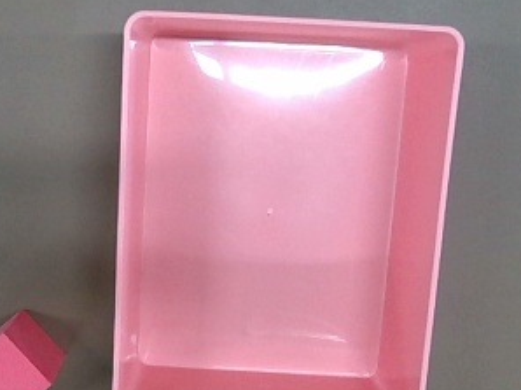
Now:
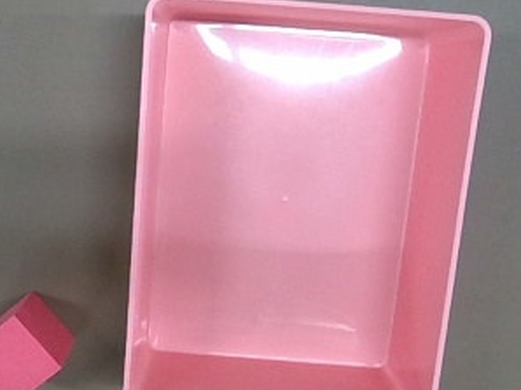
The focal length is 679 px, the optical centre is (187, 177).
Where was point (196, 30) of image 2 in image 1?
[178, 47]
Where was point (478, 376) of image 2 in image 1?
[467, 384]
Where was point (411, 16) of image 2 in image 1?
[387, 28]
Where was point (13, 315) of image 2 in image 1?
[2, 333]
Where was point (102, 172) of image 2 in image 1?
[88, 189]
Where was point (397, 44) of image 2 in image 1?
[376, 56]
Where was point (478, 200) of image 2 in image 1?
[461, 208]
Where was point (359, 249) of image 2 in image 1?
[345, 259]
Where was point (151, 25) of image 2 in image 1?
[130, 43]
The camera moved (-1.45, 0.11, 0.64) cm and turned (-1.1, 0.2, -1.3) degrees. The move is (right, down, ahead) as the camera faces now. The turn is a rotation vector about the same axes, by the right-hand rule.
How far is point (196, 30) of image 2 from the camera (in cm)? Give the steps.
In image 1: (178, 47)
Lens distortion: small
Corrected for the turn = (178, 47) rotated by (1.1, -0.2, 1.3) degrees = (179, 33)
Parallax in x = 179 - 196 = -17 px
Pixels from centre = 179 - 187 = -8 px
Depth = (focal length · move right - pixels from centre · move ahead) / parallax = (679 · (-1.45) - (-8) · 0.64) / (-17) = (-984.55 - (-5.12)) / (-17) = -979.43 / (-17) = 57.6 cm
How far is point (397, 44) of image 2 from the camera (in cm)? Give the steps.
In image 1: (376, 56)
Lens distortion: small
Corrected for the turn = (376, 56) rotated by (1.1, -0.2, 1.3) degrees = (377, 47)
Parallax in x = 377 - 397 = -20 px
Pixels from centre = 377 - 187 = 190 px
Depth = (focal length · move right - pixels from centre · move ahead) / parallax = (679 · (-1.45) - 190 · 0.64) / (-20) = (-984.55 - 121.6) / (-20) = -1106.15 / (-20) = 55.3 cm
